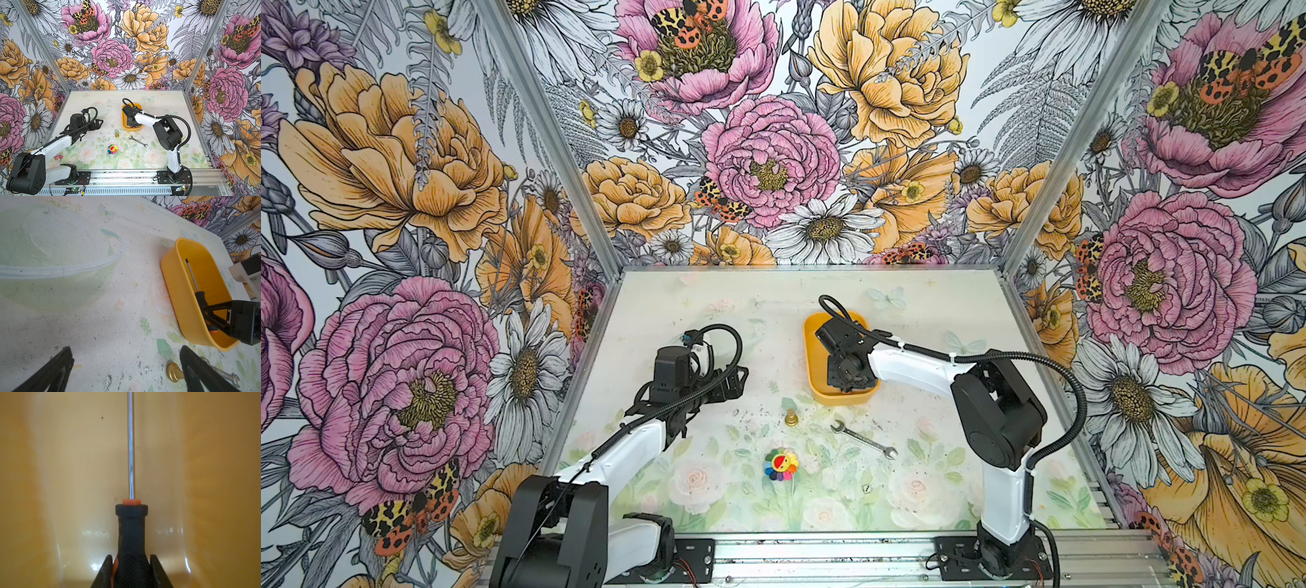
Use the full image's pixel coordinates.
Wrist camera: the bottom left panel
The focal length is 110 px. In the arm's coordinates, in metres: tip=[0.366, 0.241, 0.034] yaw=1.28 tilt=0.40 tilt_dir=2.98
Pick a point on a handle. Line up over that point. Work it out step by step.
Handle: at (131, 529)
Spot straight below the gripper: (131, 557)
Gap right in the image ~ 0.001 m
Gap up in the image ~ 0.027 m
Image right, in the arm's axes = (cos(yaw), sin(yaw)) = (cos(1.28), sin(1.28)) = (0.287, 0.958)
Image up, in the arm's axes = (-sin(yaw), cos(yaw)) = (-0.958, 0.287)
Move = gap right * image right + gap up * image up = 0.001 * (0.287, 0.958) + 0.027 * (-0.958, 0.287) = (-0.026, 0.009) m
Target = tip + move = (0.366, 0.241) + (-0.026, 0.009) = (0.340, 0.250) m
Distance to move = sqrt((-0.026)**2 + 0.009**2) = 0.028 m
Already lined up (within 0.02 m)? 0.028 >= 0.02, so no
